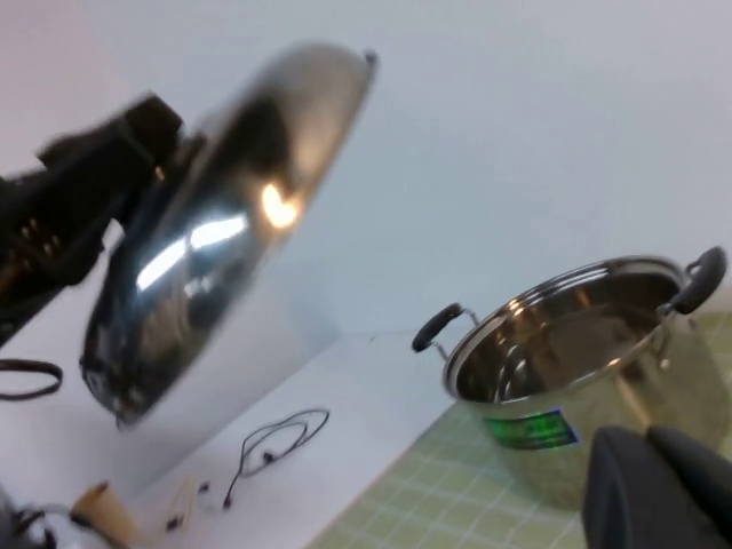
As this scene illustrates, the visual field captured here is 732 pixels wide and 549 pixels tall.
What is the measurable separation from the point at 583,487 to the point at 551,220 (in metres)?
0.349

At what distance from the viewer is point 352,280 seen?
125.0 cm

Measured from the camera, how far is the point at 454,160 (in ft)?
2.904

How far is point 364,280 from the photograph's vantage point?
1.221 metres

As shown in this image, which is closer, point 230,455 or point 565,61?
point 565,61

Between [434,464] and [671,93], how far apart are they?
457 mm

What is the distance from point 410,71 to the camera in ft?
2.779

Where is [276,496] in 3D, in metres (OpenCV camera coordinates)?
(-0.120, 0.283, 0.951)

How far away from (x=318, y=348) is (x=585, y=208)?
0.823 meters

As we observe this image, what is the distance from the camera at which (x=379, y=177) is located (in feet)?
3.332

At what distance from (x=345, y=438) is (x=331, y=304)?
0.414 m

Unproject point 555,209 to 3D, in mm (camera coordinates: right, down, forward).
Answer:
(222, -93, 809)

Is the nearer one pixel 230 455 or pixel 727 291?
pixel 727 291

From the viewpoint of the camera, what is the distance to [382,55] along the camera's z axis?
2.839ft

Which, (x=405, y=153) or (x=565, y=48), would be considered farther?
(x=405, y=153)

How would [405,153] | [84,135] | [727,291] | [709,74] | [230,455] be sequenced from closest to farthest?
[84,135] → [709,74] → [727,291] → [405,153] → [230,455]

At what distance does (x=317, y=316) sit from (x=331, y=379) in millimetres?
208

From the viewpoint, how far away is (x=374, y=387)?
1111mm

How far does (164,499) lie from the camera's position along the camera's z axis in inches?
46.75

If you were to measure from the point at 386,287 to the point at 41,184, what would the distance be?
2.917ft

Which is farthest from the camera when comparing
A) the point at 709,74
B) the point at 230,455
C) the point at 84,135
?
the point at 230,455

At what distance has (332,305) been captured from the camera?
4.483 feet

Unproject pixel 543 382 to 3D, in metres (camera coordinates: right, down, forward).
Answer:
(0.189, 0.098, 0.732)
